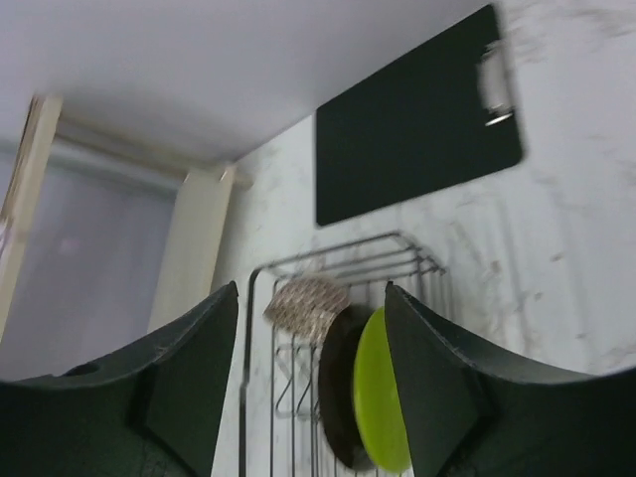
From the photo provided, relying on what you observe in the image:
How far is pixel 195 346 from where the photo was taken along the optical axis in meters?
0.096

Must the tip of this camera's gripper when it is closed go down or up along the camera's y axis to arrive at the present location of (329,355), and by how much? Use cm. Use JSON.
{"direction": "down", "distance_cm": 8.5}

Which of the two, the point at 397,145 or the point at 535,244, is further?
the point at 397,145

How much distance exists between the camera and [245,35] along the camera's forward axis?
0.495m

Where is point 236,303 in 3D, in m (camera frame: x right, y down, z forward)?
(-0.030, 0.024, 0.145)

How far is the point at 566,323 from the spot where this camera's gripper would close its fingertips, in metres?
0.303

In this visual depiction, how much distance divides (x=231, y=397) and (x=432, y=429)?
655 millimetres

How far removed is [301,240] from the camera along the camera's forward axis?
0.620 meters

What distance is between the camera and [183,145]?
0.740m

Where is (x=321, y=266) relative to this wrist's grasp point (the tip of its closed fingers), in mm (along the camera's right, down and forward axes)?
(9, 20, 426)

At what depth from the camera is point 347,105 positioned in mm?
600

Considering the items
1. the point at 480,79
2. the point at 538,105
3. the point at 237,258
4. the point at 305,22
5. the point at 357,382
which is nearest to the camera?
the point at 357,382

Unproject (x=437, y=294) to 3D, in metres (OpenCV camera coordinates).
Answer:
(0.137, 0.062, 0.438)

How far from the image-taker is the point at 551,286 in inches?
14.10

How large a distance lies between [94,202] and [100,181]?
52 mm

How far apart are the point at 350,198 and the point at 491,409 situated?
506 mm

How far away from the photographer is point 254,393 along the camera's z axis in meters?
0.634

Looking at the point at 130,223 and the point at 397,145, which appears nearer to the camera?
the point at 397,145

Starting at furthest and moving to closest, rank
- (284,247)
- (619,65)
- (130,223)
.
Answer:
1. (130,223)
2. (284,247)
3. (619,65)

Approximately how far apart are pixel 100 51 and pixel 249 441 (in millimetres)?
610

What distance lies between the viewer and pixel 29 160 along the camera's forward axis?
1.745 ft

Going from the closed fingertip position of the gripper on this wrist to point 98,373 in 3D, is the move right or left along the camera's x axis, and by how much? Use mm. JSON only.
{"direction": "left", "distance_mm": 38}

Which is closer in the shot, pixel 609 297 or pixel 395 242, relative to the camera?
pixel 609 297

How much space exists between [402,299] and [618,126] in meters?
0.350

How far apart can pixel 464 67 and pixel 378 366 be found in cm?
36.5

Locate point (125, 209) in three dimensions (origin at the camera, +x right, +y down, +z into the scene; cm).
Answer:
(-44.8, -7.1, 90.9)

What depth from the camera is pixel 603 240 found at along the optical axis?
33.6 cm
